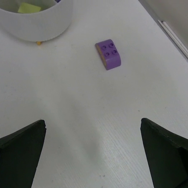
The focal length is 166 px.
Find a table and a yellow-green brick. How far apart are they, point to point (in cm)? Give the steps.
Table: at (93, 125), depth ≈ 31.2 cm
Yellow-green brick: at (29, 7), depth ≈ 26.0 cm
Offset across the image ≈ 21.9 cm
Depth offset = 31.2 − 26.0 = 5.2 cm
Distance = √(offset across the image² + depth offset²) = √(21.9² + 5.2²) = 22.5 cm
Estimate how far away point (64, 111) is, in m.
0.312
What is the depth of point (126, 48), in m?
0.358
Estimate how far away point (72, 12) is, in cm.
31.6
